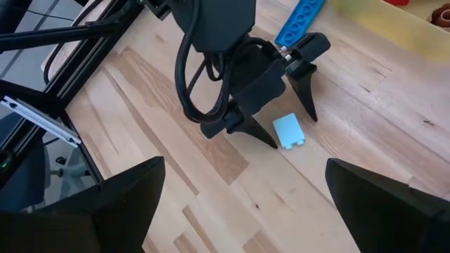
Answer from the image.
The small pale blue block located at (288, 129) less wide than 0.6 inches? No.
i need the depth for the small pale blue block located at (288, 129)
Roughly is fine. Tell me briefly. Around 12 inches.
